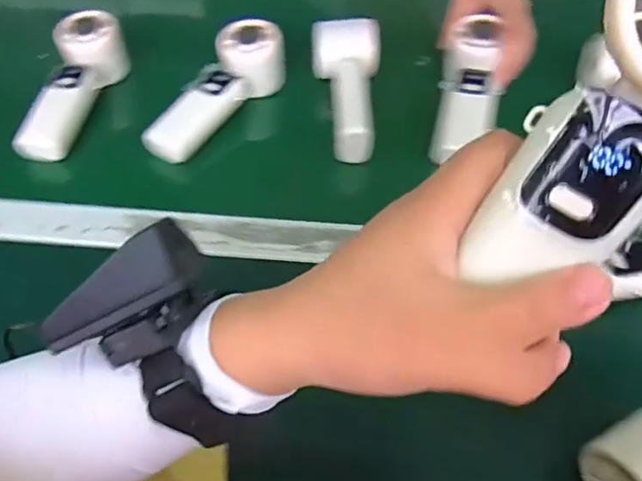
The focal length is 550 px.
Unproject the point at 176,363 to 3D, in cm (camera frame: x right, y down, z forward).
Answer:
(-5.9, 5.0, 21.9)

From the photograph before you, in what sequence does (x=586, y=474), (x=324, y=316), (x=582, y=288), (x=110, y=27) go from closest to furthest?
(x=582, y=288)
(x=324, y=316)
(x=586, y=474)
(x=110, y=27)

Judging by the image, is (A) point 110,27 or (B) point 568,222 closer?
(B) point 568,222

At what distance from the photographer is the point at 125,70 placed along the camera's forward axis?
1.877ft

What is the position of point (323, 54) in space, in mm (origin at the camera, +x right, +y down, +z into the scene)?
(1, -187, 566)

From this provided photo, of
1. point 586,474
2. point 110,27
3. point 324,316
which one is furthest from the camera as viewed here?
point 110,27

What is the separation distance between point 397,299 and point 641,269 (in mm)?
284

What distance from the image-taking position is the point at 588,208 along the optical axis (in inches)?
6.94

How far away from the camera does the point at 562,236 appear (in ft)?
0.603

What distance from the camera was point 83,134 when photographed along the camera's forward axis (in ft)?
1.760

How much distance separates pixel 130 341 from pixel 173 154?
12.44 inches

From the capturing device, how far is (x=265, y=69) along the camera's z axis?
1.793 ft

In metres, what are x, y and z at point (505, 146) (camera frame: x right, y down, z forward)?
(0.064, -0.032, 0.199)

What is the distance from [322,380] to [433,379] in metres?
0.040

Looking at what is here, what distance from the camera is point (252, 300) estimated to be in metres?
0.226

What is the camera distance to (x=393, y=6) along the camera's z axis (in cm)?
71.5

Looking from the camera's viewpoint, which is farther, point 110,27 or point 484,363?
point 110,27

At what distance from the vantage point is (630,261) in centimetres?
40.3

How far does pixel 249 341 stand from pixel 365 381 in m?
0.048

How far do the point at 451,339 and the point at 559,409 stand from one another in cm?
29.0

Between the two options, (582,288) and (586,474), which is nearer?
(582,288)

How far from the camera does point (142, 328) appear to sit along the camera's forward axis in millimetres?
208

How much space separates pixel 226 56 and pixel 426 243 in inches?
15.65
